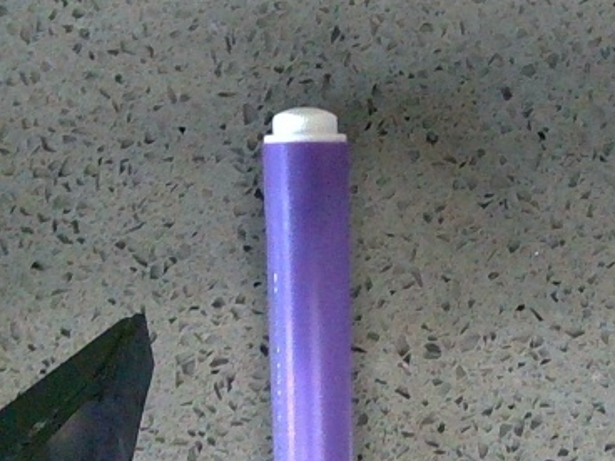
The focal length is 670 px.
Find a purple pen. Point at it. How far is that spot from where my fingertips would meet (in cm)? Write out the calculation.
Where the fingertips would meet: pixel (410, 345), depth: about 10.2 cm
Purple pen: pixel (308, 162), depth: about 12.1 cm
Ahead = object depth - fingertip depth = 12.1 - 10.2 = 1.9 cm
Right of the fingertips: about -1.7 cm
Down from the fingertips: about -2.9 cm
Straight-line distance = sqrt(ahead^2 + right^2 + down^2) = sqrt(1.9^2 + (-1.7)^2 + (-2.9)^2) = 3.9 cm
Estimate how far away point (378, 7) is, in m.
0.133
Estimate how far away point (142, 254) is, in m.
0.134
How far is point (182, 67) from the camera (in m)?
0.132
